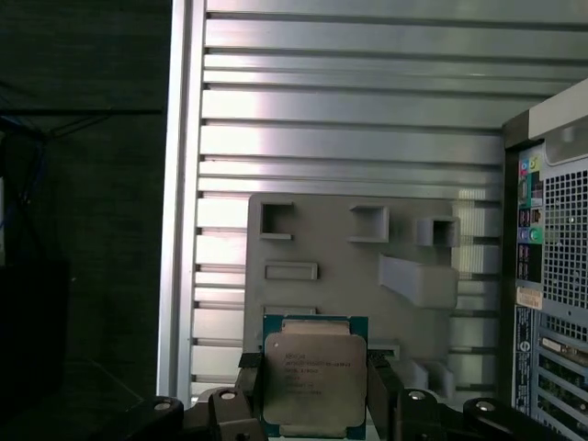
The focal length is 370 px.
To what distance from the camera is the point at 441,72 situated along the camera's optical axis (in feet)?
1.314

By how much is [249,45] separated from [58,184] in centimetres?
115.1

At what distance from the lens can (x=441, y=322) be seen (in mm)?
388

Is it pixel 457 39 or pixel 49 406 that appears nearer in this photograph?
pixel 457 39

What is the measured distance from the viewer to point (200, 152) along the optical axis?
1.314 feet

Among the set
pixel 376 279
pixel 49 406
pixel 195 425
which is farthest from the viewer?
pixel 49 406

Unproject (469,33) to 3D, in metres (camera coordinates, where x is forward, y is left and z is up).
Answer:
(0.401, -0.198, 0.212)

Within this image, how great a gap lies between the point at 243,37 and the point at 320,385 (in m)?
0.380

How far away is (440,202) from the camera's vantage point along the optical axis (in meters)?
0.391

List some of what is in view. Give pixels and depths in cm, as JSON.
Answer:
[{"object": "grey fixture", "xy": [349, 266], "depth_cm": 38.9}, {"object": "cpu", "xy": [312, 375], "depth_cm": 15.1}]

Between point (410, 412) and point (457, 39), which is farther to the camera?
point (457, 39)

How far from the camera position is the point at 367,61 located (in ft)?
1.318

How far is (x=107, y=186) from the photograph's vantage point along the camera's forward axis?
1258 mm

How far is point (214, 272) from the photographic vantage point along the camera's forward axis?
399mm

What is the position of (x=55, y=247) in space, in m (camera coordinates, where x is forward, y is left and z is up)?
(1.249, 0.818, -0.080)

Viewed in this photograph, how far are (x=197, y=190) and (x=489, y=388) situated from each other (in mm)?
383

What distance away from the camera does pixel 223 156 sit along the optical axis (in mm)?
402

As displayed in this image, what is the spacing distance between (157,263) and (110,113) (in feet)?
1.677
